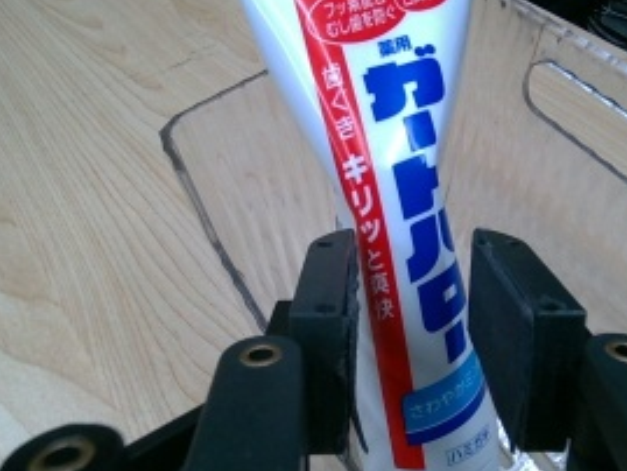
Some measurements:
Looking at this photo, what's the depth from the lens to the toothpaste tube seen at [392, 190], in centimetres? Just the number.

9.2

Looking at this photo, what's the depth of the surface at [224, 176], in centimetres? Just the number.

12.0

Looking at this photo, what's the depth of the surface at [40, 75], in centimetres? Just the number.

31.3

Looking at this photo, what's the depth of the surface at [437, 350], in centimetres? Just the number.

9.7

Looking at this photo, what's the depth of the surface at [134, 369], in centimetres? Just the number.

19.5

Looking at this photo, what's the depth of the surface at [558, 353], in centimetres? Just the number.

6.9

